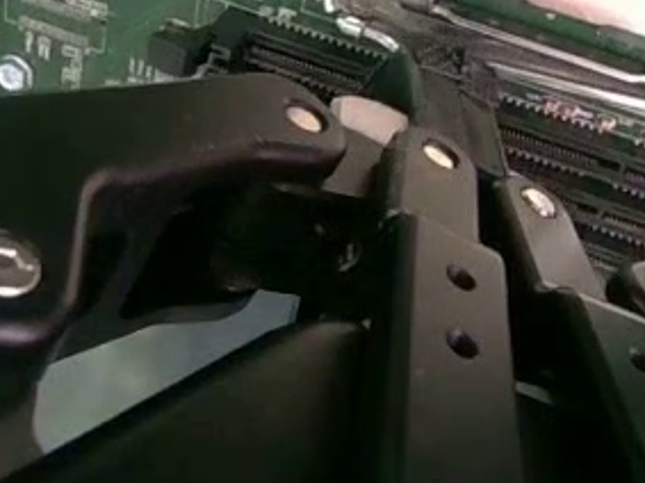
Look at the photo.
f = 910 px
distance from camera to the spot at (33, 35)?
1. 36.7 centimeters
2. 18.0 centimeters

2. 18.0 centimeters

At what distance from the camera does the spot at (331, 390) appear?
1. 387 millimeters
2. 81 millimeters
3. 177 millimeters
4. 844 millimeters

2. 81 millimeters

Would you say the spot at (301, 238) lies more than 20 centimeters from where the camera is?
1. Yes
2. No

2. No

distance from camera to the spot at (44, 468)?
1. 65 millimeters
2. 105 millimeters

1. 65 millimeters

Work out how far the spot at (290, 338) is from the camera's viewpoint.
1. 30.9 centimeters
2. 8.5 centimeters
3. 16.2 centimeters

2. 8.5 centimeters

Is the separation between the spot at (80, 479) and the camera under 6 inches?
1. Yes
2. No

1. Yes

